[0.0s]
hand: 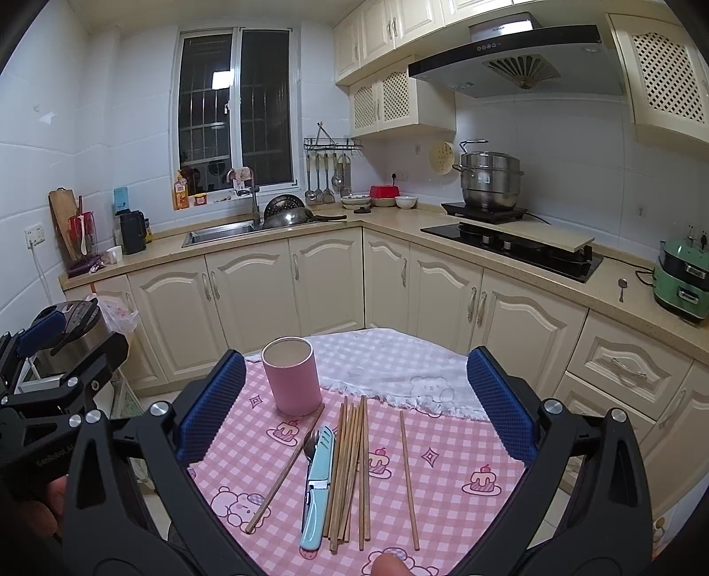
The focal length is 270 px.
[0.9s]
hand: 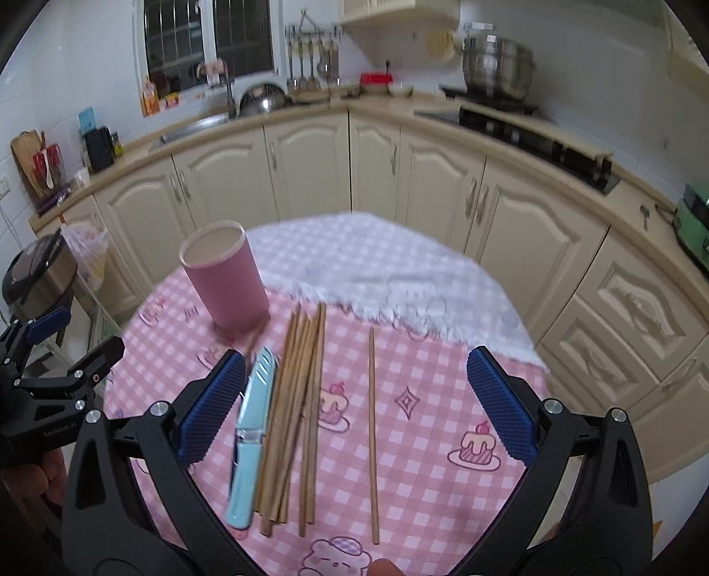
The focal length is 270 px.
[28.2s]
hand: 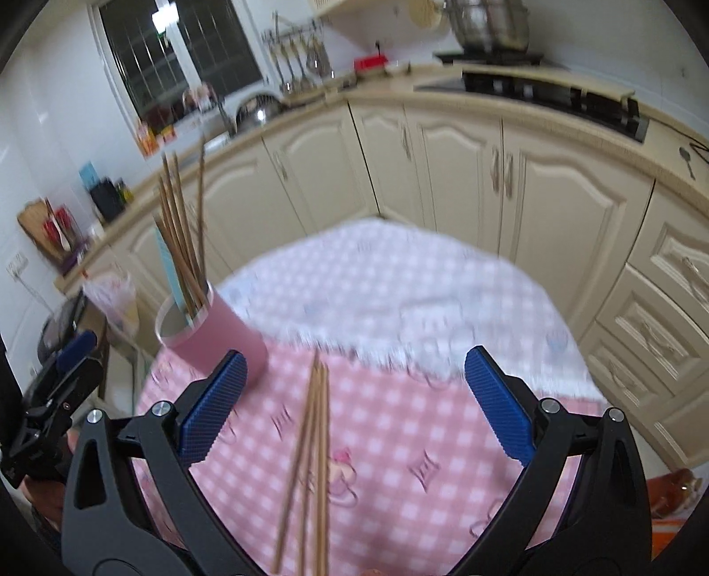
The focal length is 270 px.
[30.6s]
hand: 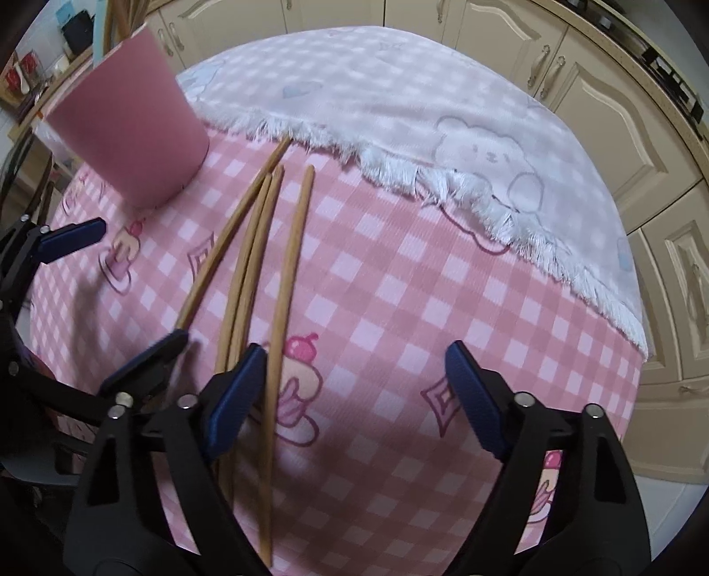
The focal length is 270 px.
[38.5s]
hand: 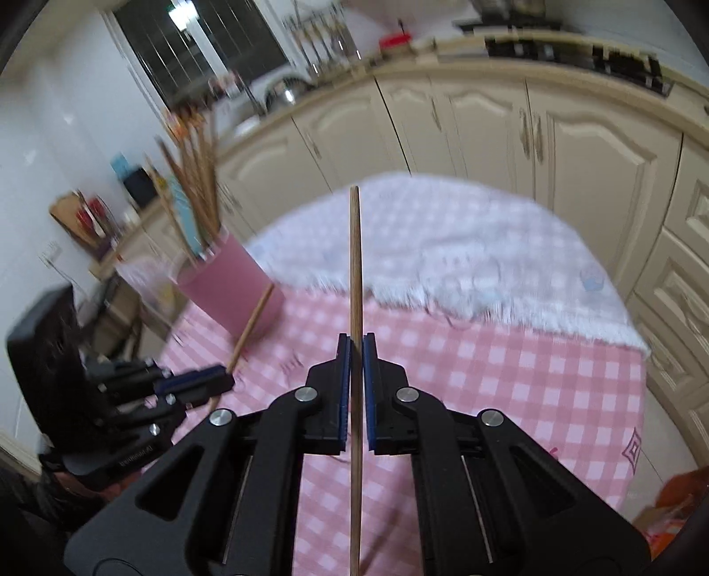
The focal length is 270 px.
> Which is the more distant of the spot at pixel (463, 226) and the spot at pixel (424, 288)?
the spot at pixel (463, 226)
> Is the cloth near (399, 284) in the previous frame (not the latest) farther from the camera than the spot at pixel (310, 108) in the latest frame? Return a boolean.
false
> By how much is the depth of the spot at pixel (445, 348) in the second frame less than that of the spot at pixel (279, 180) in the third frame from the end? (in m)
0.871 meters
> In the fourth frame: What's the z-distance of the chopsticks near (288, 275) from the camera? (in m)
0.129 meters
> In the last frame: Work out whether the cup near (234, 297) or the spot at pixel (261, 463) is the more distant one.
the cup near (234, 297)
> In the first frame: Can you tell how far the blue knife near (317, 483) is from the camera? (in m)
0.272 meters
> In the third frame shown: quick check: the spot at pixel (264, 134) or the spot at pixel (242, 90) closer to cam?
the spot at pixel (264, 134)
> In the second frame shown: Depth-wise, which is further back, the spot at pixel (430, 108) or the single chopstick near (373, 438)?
the spot at pixel (430, 108)
